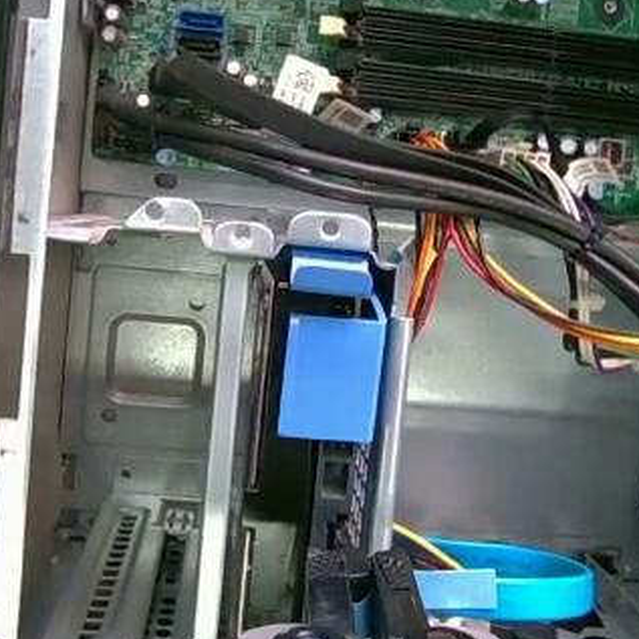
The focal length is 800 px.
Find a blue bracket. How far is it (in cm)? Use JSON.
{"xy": [333, 377], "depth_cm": 16.9}
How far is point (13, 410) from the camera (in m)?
0.15
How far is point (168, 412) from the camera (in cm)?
32.1
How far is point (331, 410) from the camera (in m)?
0.17
